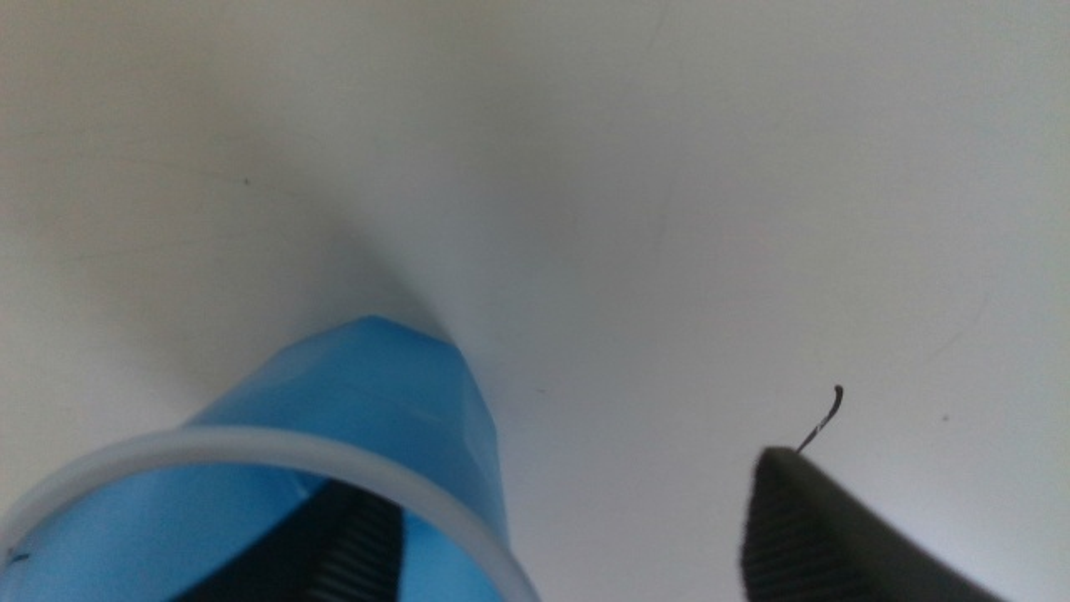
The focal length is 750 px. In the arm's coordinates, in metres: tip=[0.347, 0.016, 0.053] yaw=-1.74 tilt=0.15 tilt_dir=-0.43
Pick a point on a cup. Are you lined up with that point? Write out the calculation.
Cup: pixel (370, 402)
Going straight down, the gripper lands at: (555, 421)
Offset right in the image ~ -0.034 m
Offset up in the image ~ 0.013 m
Image right, in the arm's axes = (cos(yaw), sin(yaw)) = (cos(-1.74), sin(-1.74)) = (-0.168, -0.986)
Image up, in the arm's axes = (-sin(yaw), cos(yaw)) = (0.986, -0.168)
Move = offset right * image right + offset up * image up = -0.034 * (-0.168, -0.986) + 0.013 * (0.986, -0.168) = (0.019, 0.031) m
Goal = tip + move = (0.347, 0.016) + (0.019, 0.031) = (0.366, 0.047) m
Distance to move = sqrt(0.019**2 + 0.031**2) = 0.036 m
Lined up (within 0.02 m)? 0.036 >= 0.02, so no
